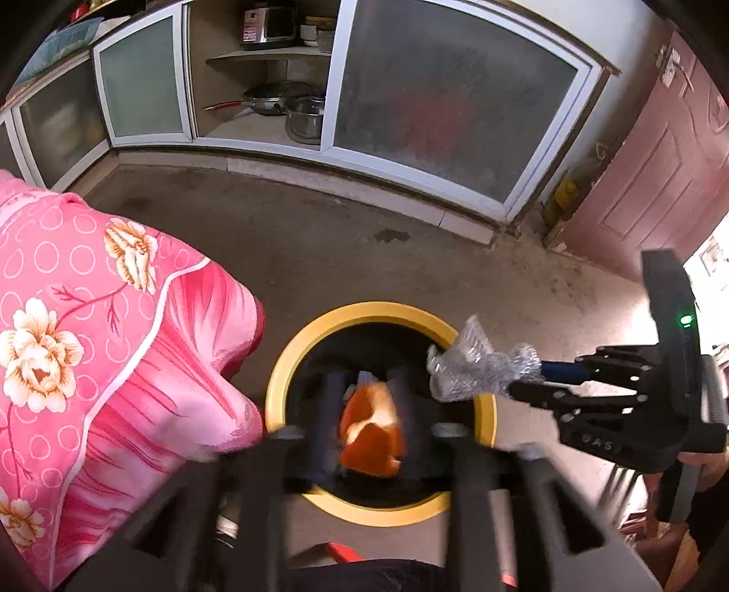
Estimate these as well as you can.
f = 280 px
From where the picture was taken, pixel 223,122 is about 82.9 cm away.
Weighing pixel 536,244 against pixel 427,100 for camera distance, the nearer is pixel 427,100.
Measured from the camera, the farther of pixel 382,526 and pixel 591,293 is pixel 591,293.
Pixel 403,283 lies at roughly 74.2 cm from the camera.
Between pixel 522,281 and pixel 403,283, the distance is 44.2 cm.
